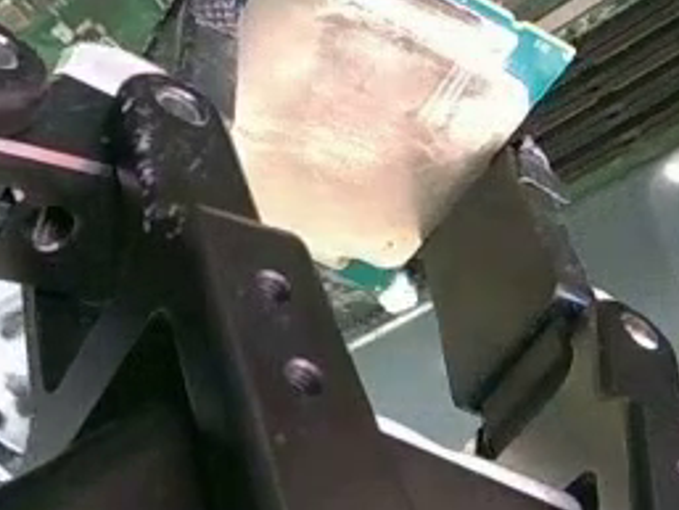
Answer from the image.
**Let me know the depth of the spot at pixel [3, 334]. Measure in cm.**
35.0 centimetres

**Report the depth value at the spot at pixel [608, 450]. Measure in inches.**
3.9 inches

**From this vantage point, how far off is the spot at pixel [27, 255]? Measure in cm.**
10.4 centimetres

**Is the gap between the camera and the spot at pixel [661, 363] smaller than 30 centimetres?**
yes

